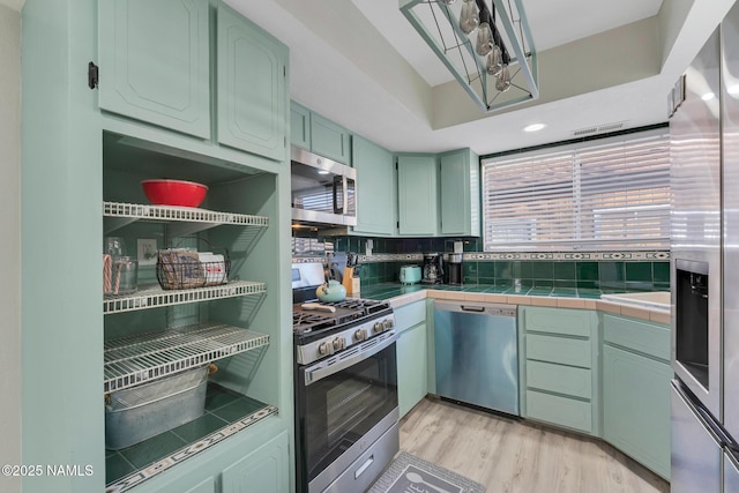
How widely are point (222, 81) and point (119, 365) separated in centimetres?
95

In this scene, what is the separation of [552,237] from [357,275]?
175 cm

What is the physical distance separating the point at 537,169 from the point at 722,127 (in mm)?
2326

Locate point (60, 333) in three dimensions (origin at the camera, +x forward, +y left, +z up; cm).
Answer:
(77, 76, -21)

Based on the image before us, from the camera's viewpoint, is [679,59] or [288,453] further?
[679,59]

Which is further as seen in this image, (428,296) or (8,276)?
(428,296)

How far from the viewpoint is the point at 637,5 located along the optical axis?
1.56m

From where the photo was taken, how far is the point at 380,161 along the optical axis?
265cm

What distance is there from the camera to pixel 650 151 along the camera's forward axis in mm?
2377

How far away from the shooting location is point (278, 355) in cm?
125

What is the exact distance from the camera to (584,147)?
2604mm

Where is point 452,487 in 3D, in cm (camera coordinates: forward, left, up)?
(165, -43, -126)

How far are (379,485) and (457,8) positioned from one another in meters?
2.55

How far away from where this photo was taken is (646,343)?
169 centimetres

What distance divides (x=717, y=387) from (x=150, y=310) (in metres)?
1.80

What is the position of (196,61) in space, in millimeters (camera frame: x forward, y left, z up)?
(1005, 552, 590)

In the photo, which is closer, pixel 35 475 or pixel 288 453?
pixel 35 475

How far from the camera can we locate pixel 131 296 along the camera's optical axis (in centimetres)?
91

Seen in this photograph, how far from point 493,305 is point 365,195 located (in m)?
1.24

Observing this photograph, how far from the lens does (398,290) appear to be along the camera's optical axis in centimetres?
256

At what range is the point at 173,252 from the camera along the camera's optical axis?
3.52ft

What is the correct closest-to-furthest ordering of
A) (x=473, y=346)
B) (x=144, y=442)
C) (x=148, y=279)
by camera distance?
(x=144, y=442)
(x=148, y=279)
(x=473, y=346)

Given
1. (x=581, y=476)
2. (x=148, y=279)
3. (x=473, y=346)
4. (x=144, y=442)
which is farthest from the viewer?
(x=473, y=346)
